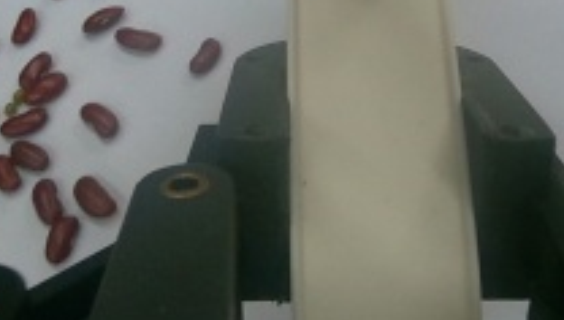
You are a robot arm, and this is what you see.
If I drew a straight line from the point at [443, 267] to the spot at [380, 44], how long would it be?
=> 3 cm
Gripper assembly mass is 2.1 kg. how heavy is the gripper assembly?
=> 2.1 kg
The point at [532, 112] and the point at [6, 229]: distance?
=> 17 cm
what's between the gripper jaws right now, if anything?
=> A long, flat cream-coloured piece is between the jaws.
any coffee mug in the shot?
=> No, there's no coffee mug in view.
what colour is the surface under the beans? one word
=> White
